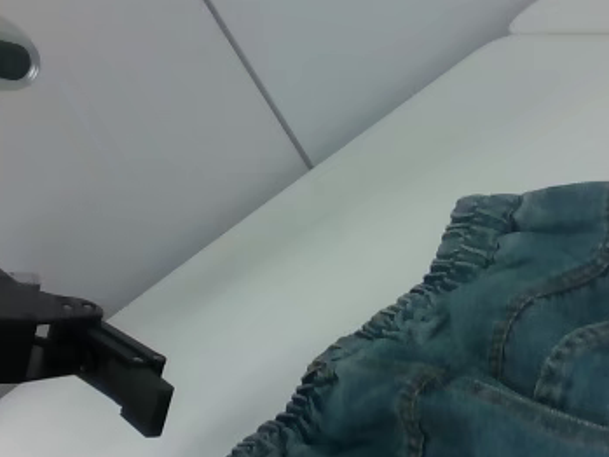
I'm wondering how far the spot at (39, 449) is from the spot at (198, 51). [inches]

13.4 in

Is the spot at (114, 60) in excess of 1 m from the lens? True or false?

false

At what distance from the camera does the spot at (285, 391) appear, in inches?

23.3 in

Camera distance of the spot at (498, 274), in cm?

54.2 cm

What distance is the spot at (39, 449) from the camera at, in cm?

71.6 cm

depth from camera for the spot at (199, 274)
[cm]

83.7 cm

